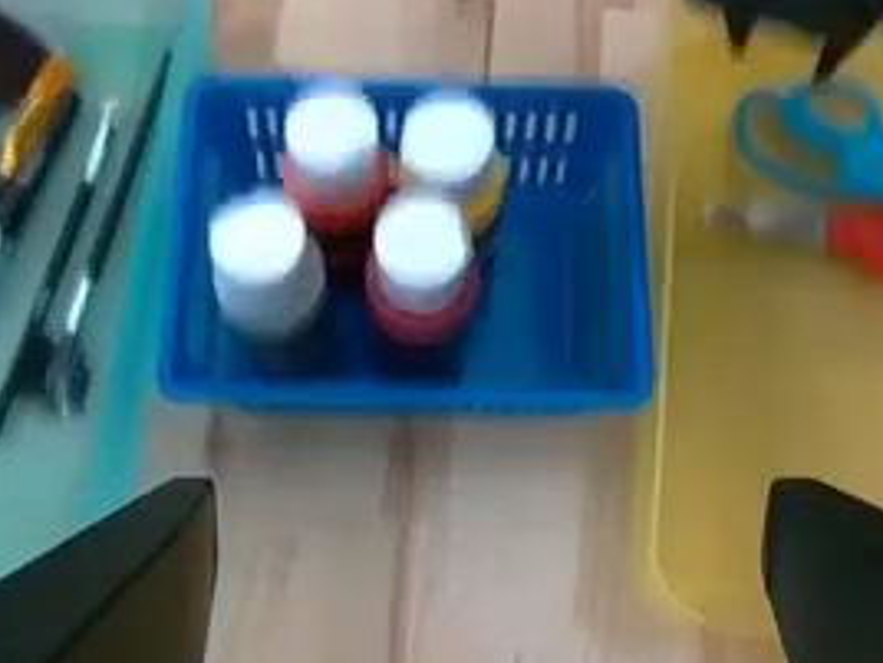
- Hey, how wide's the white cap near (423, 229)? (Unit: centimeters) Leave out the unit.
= 2.6
